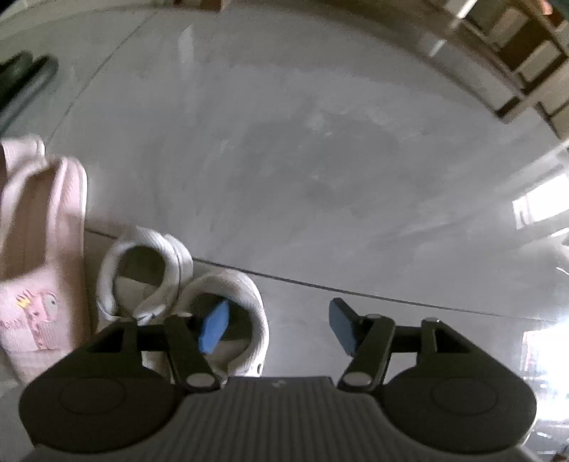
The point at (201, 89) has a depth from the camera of 28 cm.
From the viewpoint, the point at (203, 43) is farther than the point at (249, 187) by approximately 5 cm.
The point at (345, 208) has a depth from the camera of 27 cm.
